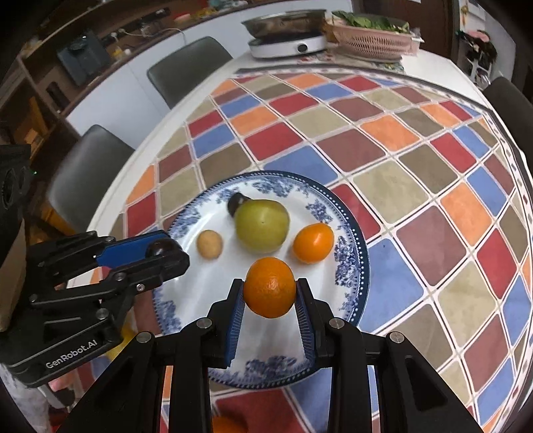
1. Can you tell how far the dull yellow-brown fruit seen at (210,242) is from the camera (millimeters)? Reply in plain English.
It's about 191 mm away.
2. Determine the distance from the dull yellow-brown fruit seen at (210,242) to the blue-and-white plate seen at (269,358). Answer in millimeters. Reply in plain English.
They're about 118 mm apart.
3. open gripper how much for the dull yellow-brown fruit seen at (210,242) (millimeters)? Reply in plain English.
I'd estimate 27 mm.
4. what is distance of the blue-and-white plate seen at (269,358) to the camera
Answer in millimeters. Reply in plain English.
It's roughly 144 mm from the lens.
